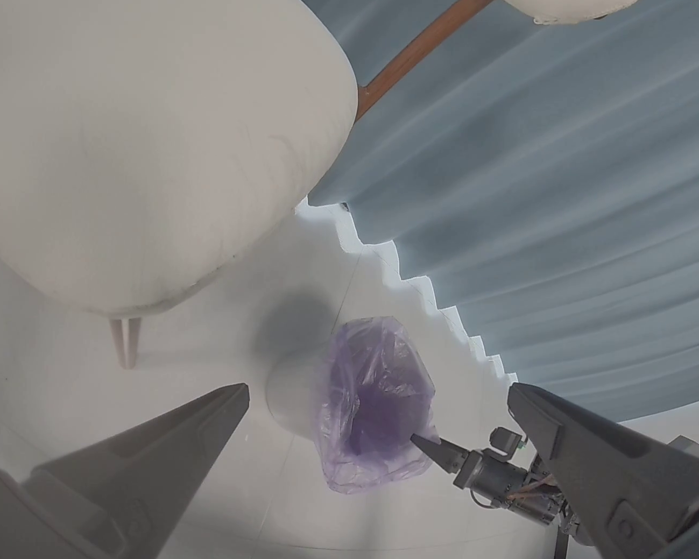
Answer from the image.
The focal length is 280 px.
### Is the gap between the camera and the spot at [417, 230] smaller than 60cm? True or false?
False

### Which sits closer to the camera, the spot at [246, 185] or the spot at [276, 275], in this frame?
The closer one is the spot at [246, 185].

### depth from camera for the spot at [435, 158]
It's about 60.1cm away.

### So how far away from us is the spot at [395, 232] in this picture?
It's roughly 78.2cm from the lens.

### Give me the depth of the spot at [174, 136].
Its depth is about 11.6cm.

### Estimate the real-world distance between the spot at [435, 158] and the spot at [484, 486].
Somewhere around 65.2cm.

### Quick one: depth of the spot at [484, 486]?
Approximately 32.3cm.

